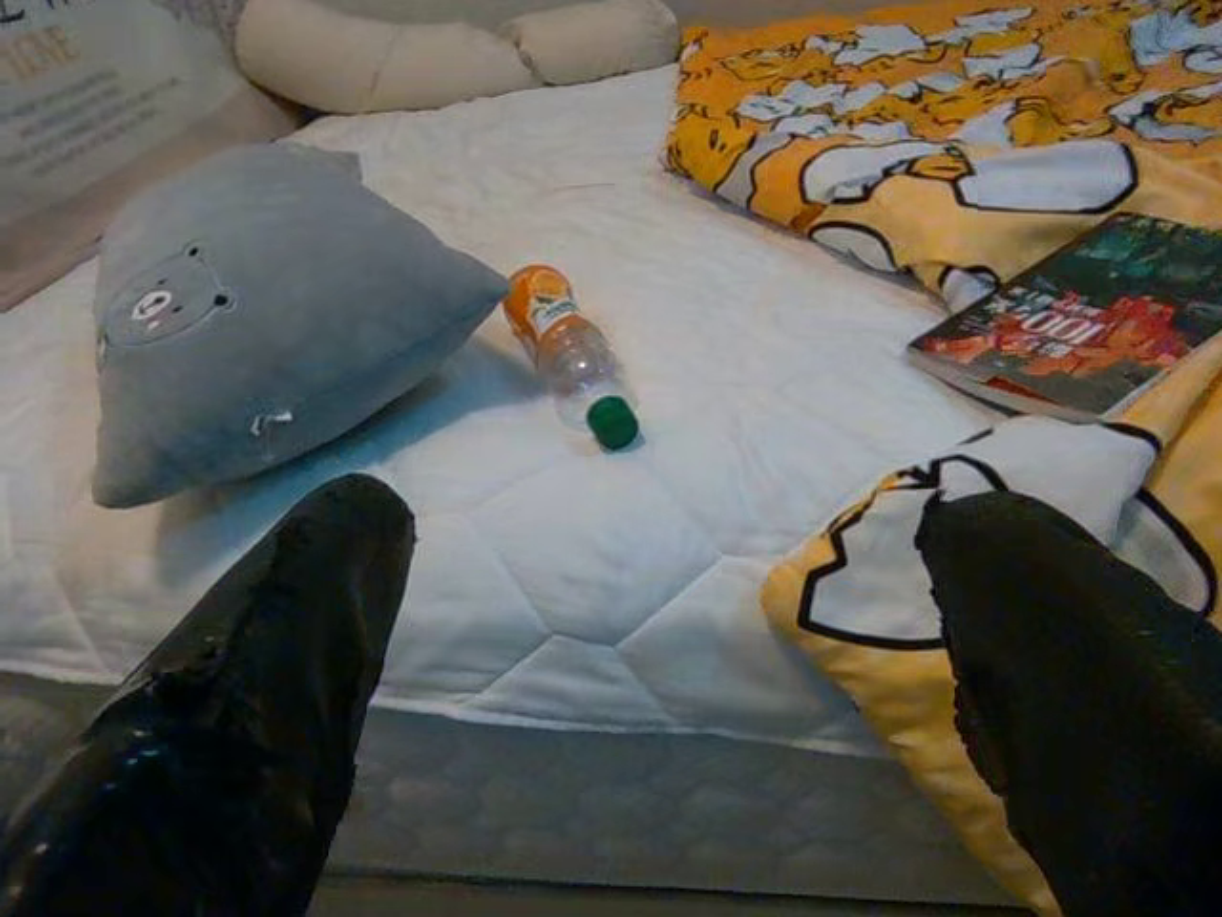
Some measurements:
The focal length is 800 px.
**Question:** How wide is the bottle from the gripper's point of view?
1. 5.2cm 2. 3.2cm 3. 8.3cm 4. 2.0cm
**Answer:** 1. 5.2cm

